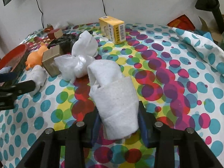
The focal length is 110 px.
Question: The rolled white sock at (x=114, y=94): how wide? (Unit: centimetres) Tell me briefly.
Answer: About 4.0 centimeters.

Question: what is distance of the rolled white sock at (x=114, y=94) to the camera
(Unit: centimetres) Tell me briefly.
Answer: 9.3 centimeters, roughly.

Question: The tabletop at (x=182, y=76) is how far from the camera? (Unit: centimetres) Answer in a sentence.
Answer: Its depth is about 16.1 centimeters.

